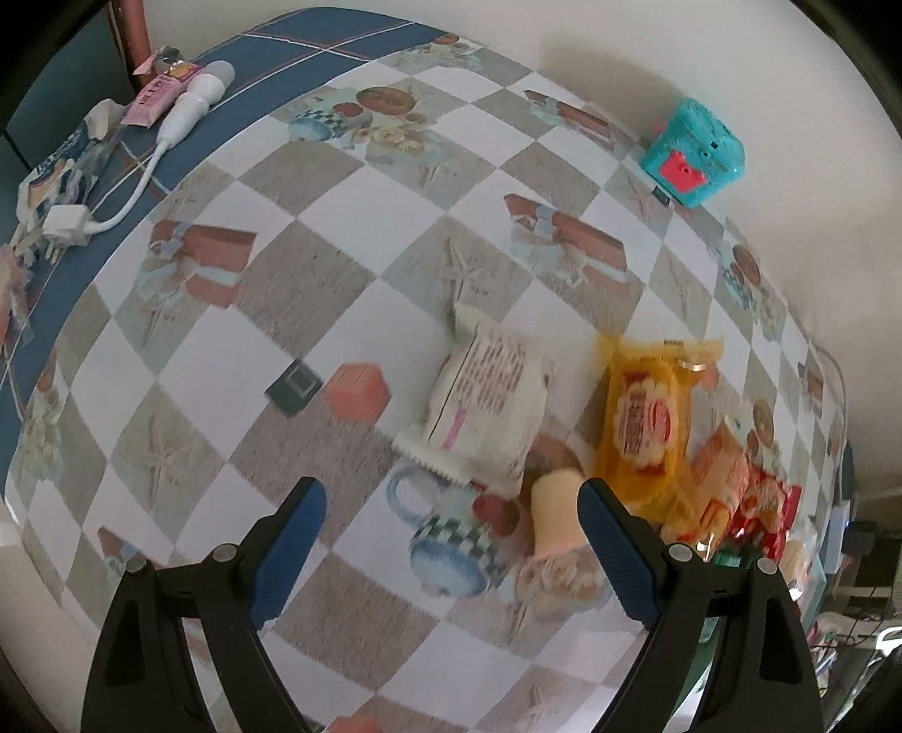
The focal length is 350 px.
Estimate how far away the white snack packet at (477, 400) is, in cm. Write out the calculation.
Actual span ~ 5.1 cm
Edges: (436, 382), (539, 428)
Span in the image = sqrt((539 - 436)**2 + (428 - 382)**2) = 113 px
Depth = focal length * actual span / span in the image = 350 * 5.1 / 113 = 15.8 cm
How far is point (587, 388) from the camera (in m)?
0.184
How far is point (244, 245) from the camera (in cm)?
16.1
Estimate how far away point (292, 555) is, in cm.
8.1
